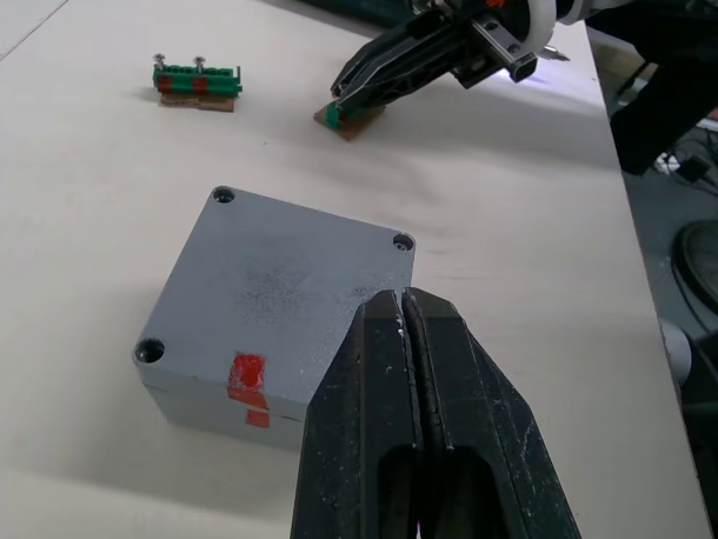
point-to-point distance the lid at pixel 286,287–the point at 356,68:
17.3 centimeters
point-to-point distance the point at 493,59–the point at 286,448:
21.5 centimeters
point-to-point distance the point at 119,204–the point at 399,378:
20.5 centimeters
